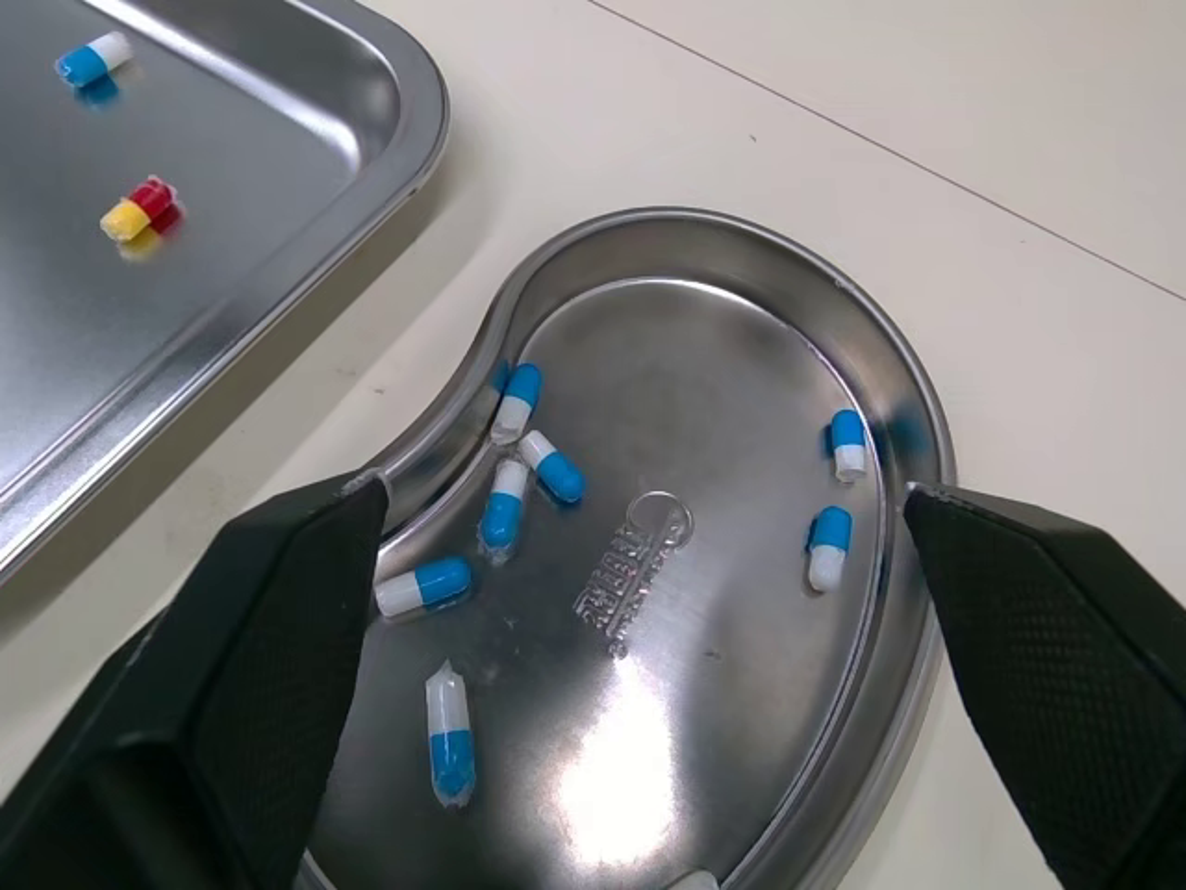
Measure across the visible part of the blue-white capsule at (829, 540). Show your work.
True span: about 2.0 cm
Edges: (818, 589), (837, 506)
Span in pixels = sqrt((837 - 818)^2 + (589 - 506)^2) = 85 px
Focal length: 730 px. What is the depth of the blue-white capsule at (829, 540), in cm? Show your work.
Distance = focal length * true span / span in pixels = 730 * 2.0 / 85 = 17.2 cm
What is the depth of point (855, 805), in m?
0.132
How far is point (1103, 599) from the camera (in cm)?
6.5
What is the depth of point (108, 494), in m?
0.157
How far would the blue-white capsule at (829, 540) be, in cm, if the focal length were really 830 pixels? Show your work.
Distance = focal length * true span / span in pixels = 830 * 2.0 / 85 = 19.5 cm
